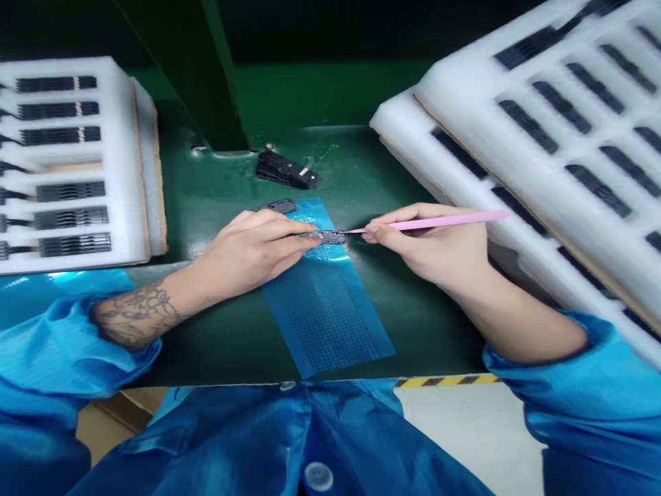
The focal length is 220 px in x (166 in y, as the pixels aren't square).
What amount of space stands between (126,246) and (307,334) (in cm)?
21.7

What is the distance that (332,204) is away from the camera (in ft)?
0.856

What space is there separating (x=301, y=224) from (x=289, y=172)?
0.080 meters

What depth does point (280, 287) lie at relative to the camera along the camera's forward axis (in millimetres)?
242

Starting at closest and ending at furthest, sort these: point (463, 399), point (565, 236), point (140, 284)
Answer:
1. point (140, 284)
2. point (565, 236)
3. point (463, 399)

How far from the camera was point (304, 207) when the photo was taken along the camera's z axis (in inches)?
9.95

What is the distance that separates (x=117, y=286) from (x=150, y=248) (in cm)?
8.6

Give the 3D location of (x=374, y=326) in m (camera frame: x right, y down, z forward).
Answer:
(0.048, 0.118, 0.259)

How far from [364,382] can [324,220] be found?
36.2cm

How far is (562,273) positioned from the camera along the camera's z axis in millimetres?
242

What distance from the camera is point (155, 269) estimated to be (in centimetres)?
21.4

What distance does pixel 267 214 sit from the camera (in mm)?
199

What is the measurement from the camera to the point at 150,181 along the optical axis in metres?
0.199

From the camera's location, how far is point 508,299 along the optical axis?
0.713ft

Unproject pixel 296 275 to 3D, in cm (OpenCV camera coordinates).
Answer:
(-4.0, 4.2, 24.7)

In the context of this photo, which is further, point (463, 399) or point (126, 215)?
point (463, 399)

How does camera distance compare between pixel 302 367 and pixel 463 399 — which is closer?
pixel 302 367

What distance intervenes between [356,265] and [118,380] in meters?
0.273

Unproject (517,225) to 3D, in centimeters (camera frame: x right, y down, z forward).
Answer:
(16.3, -2.7, 23.2)

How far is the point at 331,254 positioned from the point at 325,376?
0.181 metres

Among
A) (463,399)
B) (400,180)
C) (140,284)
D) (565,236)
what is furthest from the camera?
(463,399)

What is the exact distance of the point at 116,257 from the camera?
0.512ft
